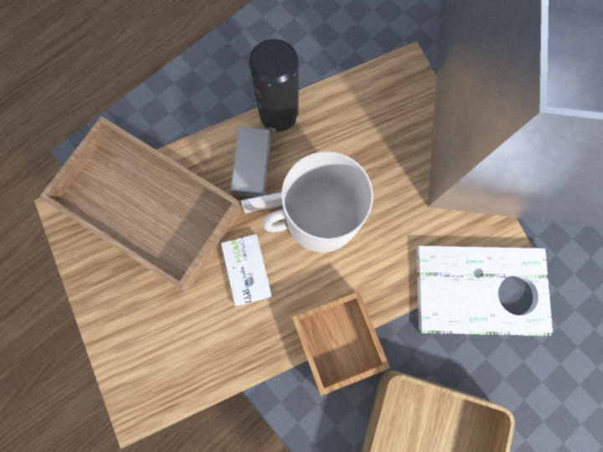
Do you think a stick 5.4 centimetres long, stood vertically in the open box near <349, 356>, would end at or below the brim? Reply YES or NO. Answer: NO
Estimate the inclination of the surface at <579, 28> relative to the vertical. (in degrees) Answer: 90
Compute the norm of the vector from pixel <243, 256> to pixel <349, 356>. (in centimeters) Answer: 17.8
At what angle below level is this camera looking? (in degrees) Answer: 79
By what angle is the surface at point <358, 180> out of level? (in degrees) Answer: 89
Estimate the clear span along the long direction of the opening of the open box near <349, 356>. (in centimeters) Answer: 8.1
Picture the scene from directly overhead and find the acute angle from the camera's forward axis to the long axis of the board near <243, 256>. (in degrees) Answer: 16
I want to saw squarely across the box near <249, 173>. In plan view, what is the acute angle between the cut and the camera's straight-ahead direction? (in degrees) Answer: 85
